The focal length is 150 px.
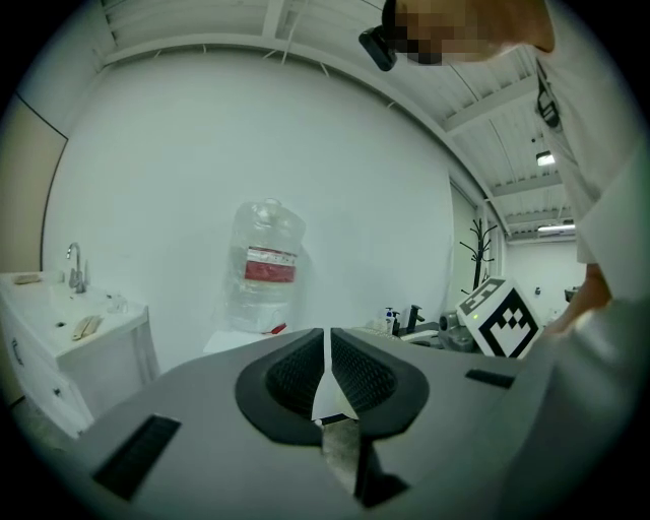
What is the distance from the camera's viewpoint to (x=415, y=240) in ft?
3.576

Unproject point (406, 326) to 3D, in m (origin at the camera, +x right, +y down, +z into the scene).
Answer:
(0.612, 0.522, 1.029)

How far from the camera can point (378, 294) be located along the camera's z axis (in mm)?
924

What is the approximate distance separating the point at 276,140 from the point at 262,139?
0.255 ft

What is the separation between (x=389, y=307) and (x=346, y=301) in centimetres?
34.8

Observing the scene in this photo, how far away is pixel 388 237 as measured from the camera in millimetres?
971

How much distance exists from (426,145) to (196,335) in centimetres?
245.1

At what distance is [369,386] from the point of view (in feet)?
0.223

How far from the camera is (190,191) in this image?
546mm

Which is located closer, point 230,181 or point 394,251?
point 230,181

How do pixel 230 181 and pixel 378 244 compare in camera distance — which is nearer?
pixel 230 181

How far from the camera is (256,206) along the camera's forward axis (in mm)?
453

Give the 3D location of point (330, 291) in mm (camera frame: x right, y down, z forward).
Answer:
(24, 181, 798)

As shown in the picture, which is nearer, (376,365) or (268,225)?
(376,365)

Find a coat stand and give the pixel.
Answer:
[475,254]

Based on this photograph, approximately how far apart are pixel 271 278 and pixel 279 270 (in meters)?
0.036

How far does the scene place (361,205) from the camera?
0.891 meters

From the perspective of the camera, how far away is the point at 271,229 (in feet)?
1.513
